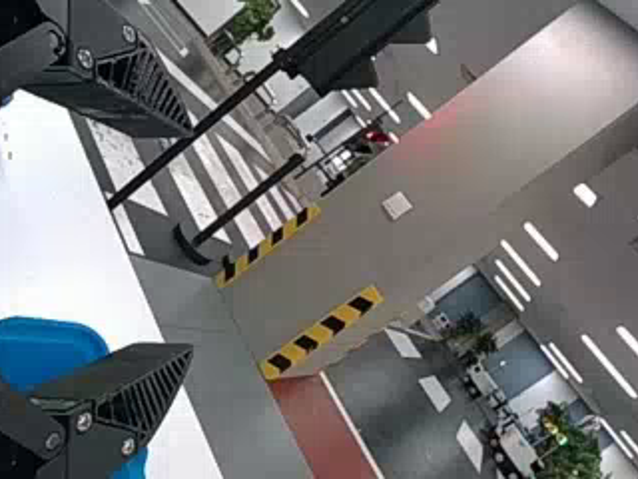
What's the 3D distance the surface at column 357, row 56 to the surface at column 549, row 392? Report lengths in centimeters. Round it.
About 1265 centimetres.

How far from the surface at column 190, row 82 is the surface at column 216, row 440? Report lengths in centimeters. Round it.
About 540 centimetres.

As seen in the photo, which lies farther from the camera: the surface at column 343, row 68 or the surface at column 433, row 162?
The surface at column 433, row 162.

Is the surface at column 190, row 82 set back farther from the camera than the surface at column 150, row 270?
Yes.

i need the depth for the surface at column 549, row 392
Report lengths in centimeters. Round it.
About 1172 centimetres.

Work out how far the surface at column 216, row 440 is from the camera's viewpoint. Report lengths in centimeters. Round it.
About 177 centimetres.

